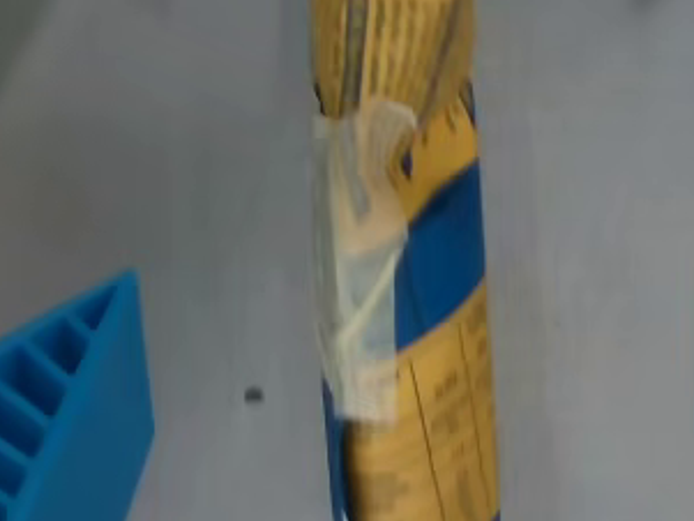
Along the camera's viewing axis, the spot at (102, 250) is twenty-seven centimetres out.
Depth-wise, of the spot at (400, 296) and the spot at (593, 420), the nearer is the spot at (400, 296).
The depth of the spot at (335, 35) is twenty-two centimetres.
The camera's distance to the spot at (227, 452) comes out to twenty-nine centimetres.
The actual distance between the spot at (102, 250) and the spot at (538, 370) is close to nine centimetres.
